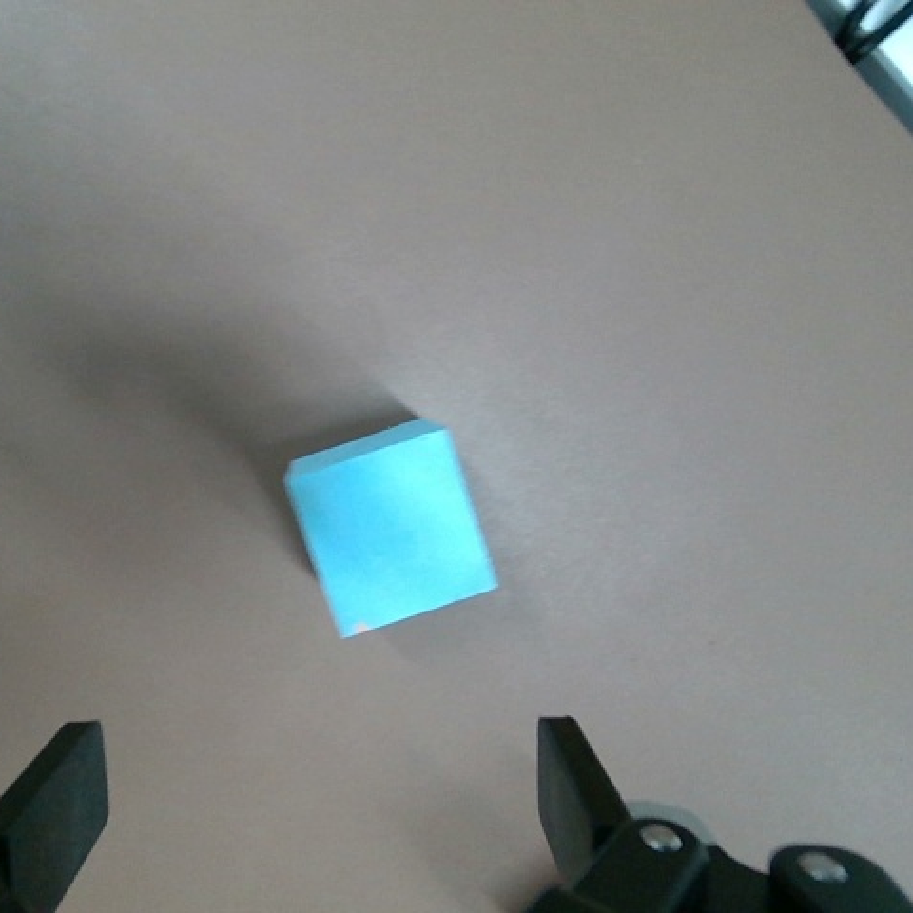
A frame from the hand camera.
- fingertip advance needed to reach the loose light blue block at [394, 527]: 9.9 centimetres
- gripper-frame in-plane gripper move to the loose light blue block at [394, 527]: 2.0 centimetres to the right, then 2.4 centimetres up
